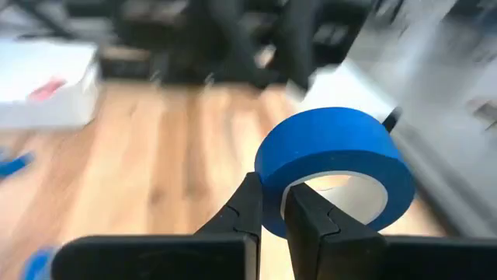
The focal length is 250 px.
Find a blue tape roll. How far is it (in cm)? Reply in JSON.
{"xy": [331, 139], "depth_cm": 8.6}
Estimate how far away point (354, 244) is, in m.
0.044
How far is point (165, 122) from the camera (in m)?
0.445
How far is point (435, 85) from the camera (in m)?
2.889
